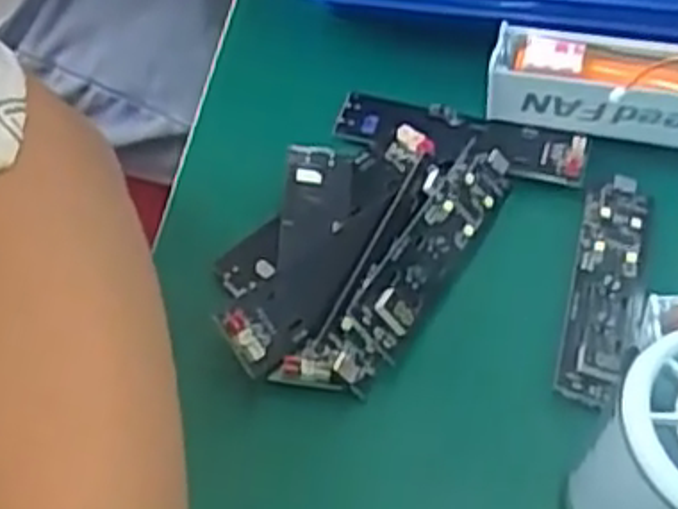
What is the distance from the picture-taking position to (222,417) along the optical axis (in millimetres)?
337

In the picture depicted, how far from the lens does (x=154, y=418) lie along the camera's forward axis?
1.017ft

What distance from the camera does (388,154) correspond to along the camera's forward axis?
0.378 meters

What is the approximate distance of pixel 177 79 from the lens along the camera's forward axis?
63.7 centimetres

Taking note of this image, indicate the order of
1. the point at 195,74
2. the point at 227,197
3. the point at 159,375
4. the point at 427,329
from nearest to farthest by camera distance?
1. the point at 159,375
2. the point at 427,329
3. the point at 227,197
4. the point at 195,74

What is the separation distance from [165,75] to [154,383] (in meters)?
0.373

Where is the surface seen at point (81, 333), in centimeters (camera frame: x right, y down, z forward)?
(-7.4, 2.3, 30.0)

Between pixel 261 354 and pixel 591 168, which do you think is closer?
pixel 261 354

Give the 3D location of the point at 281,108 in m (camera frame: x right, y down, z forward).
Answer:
(-0.022, -0.055, 0.394)

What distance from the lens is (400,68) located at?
15.62 inches

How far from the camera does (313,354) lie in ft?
1.067

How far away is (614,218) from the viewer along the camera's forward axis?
0.370m

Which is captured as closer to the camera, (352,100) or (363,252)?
(363,252)

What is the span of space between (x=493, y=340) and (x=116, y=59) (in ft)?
1.346

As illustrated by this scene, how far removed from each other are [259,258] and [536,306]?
3.59 inches

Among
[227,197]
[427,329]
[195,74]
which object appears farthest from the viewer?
[195,74]

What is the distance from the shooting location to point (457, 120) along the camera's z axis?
394 millimetres

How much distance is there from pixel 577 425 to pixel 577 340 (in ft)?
0.089

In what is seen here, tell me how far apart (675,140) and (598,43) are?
43 millimetres

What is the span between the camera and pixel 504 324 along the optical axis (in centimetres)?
33.9

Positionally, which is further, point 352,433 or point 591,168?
point 591,168

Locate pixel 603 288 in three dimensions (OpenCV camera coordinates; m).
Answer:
(0.086, 0.011, 0.351)

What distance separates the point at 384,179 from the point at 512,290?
5.9 cm
